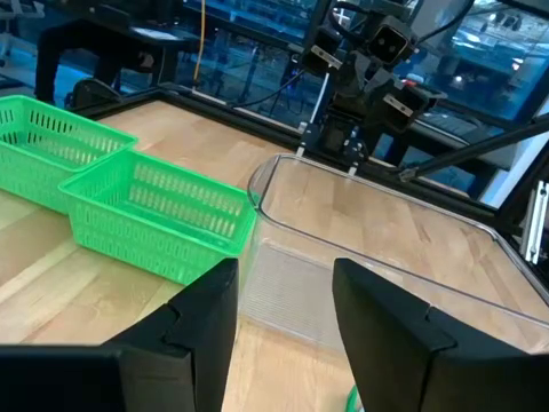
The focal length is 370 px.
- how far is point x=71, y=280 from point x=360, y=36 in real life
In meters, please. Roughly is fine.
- 0.48 m
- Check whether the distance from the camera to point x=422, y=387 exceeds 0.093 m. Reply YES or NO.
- NO
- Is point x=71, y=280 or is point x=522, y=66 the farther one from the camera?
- point x=522, y=66
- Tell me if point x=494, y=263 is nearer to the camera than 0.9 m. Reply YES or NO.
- YES
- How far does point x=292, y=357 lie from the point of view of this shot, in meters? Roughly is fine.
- 0.28 m
